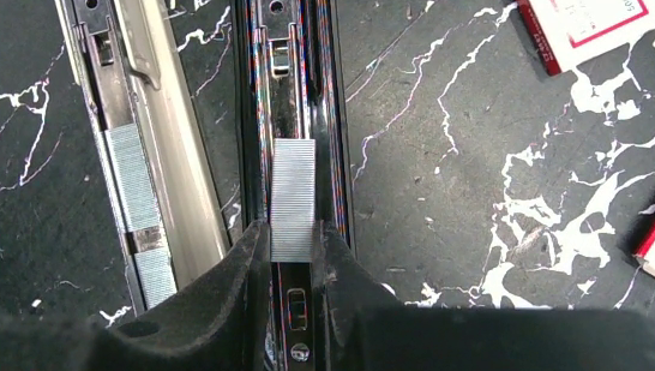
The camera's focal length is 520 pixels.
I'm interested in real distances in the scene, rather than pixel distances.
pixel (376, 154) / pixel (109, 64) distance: 10 centimetres
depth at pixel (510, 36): 18 centimetres
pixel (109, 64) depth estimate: 17 centimetres
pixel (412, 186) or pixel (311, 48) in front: Pixel (311, 48)
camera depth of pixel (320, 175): 16 centimetres
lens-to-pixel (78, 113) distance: 19 centimetres
